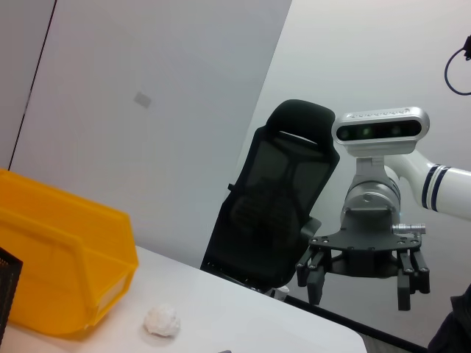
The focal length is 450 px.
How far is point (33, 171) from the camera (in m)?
0.86
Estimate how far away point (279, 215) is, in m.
2.36
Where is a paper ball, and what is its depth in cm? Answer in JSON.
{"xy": [163, 321], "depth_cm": 55.6}
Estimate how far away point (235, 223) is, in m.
2.43
